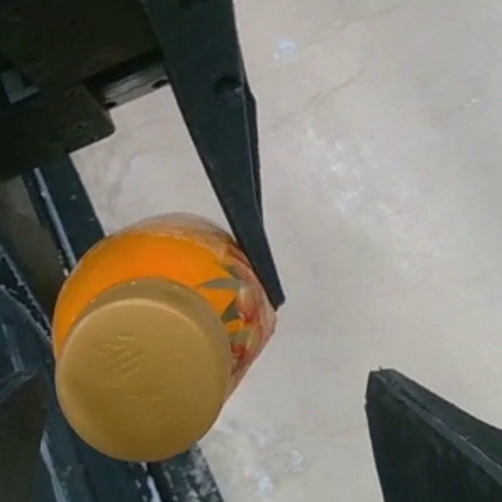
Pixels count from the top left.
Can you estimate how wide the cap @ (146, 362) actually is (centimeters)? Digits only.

3.9

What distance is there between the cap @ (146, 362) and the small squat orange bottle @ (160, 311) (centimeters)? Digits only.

1.2

